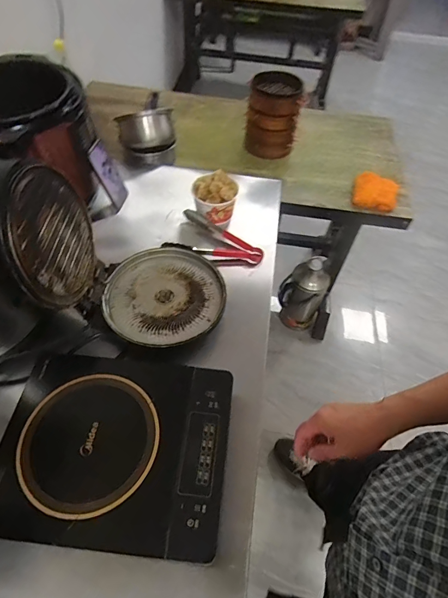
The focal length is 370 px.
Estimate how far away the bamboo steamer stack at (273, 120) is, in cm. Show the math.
Edge pixels: (279, 71), (267, 159)
Actual span ≈ 29.8 cm
Span in the image = sqrt((279 - 267)^2 + (159 - 71)^2) = 89 px
Distance from the camera = focal length * actual span / span in the image = 370 * 29.8 / 89 = 123.9 cm
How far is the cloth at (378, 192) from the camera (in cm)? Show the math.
Edge pixels: (352, 187), (398, 198)
Actual span ≈ 14.7 cm
Span in the image = sqrt((398 - 352)^2 + (198 - 187)^2) = 47 px
Distance from the camera = focal length * actual span / span in the image = 370 * 14.7 / 47 = 115.7 cm
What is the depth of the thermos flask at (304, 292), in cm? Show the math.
Edge pixels: (321, 255), (286, 326)
Actual span ≈ 34.5 cm
Span in the image = sqrt((321 - 286)^2 + (326 - 255)^2) = 79 px
Distance from the camera = focal length * actual span / span in the image = 370 * 34.5 / 79 = 161.6 cm
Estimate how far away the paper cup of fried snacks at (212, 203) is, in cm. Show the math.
Edge pixels: (221, 170), (221, 228)
Actual span ≈ 14.8 cm
Span in the image = 228 - 170 = 58 px
Distance from the camera = focal length * actual span / span in the image = 370 * 14.8 / 58 = 94.4 cm
